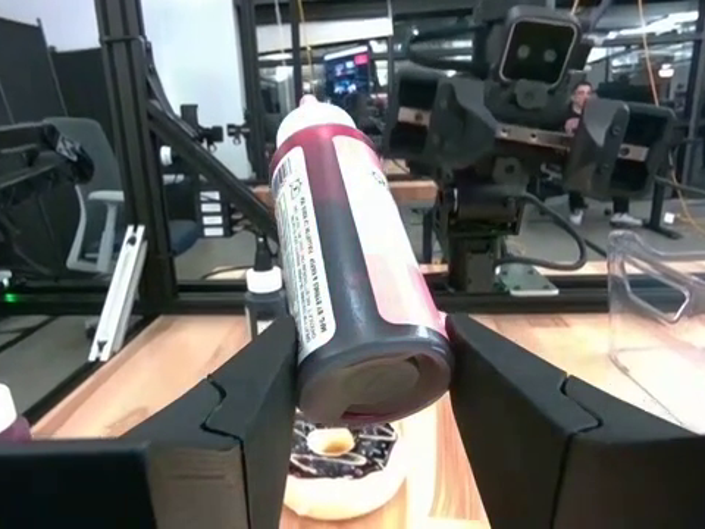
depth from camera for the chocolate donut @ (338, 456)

26.5 centimeters

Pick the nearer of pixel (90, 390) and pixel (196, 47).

Pixel (90, 390)

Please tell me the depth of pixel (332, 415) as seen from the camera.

9.6 centimeters

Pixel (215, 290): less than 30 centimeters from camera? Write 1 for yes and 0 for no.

0

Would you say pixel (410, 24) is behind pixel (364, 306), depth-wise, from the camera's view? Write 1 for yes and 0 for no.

1

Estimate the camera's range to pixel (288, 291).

10.6 centimeters

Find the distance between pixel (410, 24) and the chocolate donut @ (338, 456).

432.4 centimeters

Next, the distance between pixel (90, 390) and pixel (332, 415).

37.3 centimeters

